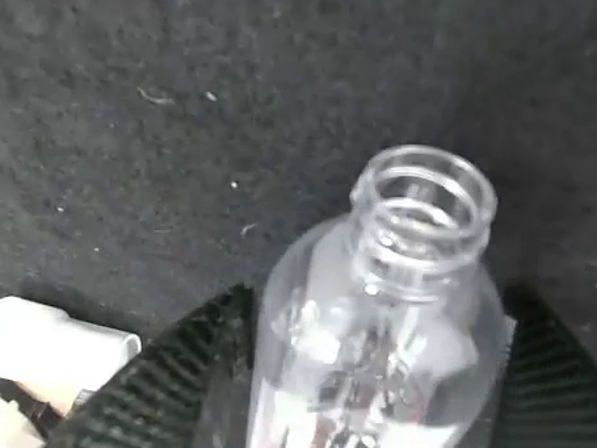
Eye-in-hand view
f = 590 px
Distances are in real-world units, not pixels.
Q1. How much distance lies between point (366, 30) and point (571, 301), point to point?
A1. 6.4 centimeters.

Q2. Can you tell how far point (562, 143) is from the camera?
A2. 9.3 centimeters.

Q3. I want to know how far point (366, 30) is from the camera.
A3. 9.0 centimeters.

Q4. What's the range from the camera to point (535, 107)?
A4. 9.0 centimeters.

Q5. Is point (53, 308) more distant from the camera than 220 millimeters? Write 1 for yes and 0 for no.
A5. 0

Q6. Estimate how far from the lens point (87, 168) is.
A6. 13.1 centimeters.

